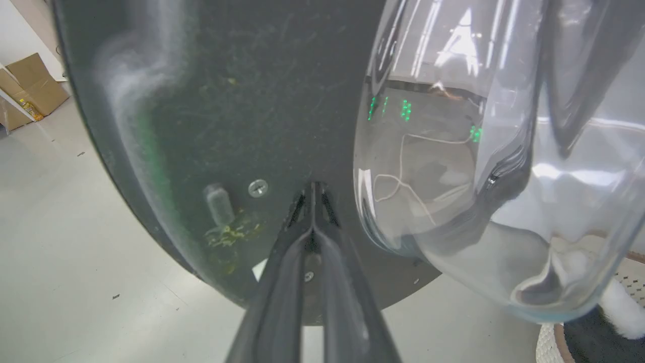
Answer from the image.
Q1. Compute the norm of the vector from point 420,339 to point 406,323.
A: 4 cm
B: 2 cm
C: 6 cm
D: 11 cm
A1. A: 4 cm

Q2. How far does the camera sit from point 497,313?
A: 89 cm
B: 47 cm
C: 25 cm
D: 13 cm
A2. B: 47 cm

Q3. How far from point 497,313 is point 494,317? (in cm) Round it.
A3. 1 cm

